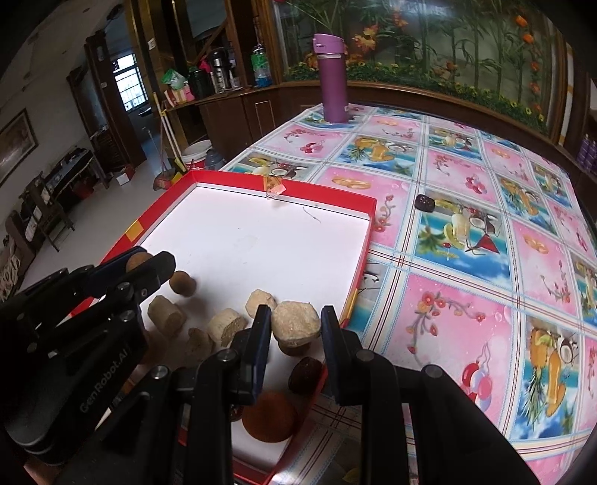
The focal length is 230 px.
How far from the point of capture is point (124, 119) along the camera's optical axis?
7.337 feet

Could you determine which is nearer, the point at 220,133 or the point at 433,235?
the point at 433,235

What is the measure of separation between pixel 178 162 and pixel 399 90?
6.146 ft

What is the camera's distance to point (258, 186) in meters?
0.27

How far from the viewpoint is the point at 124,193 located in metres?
2.16

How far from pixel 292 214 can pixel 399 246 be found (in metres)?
0.12

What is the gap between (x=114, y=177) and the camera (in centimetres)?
271.1

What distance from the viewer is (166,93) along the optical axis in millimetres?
1317

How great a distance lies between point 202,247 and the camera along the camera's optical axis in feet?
0.76

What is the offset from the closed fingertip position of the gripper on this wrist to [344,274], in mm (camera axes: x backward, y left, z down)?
(-69, -41, -17)

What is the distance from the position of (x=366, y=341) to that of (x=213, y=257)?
16.2cm

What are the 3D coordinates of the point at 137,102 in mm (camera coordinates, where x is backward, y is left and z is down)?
(-3399, 3550, -3350)

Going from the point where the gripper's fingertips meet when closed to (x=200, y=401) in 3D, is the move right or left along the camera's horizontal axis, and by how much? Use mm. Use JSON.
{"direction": "left", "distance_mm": 30}

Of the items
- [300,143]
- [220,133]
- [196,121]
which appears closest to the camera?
[300,143]

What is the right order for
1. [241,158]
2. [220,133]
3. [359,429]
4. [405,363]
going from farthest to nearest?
[220,133] > [241,158] > [405,363] > [359,429]

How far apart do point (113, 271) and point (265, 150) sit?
33.5 cm

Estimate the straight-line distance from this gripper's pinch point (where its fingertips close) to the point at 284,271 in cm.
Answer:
7.9

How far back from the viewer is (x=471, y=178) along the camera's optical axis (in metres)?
0.28

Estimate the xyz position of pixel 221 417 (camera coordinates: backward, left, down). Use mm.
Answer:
(-50, 21, 47)

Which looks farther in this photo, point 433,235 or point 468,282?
point 433,235

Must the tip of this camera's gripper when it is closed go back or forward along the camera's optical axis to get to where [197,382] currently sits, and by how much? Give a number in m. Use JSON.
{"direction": "back", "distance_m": 0.067}

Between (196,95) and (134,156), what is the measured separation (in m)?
2.27

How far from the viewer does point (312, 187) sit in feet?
0.81

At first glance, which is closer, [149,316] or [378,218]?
[149,316]

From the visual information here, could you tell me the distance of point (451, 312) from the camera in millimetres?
159

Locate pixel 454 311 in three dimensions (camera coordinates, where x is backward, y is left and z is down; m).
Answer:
(-0.159, -0.137, 0.051)

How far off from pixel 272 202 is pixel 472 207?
0.27 meters
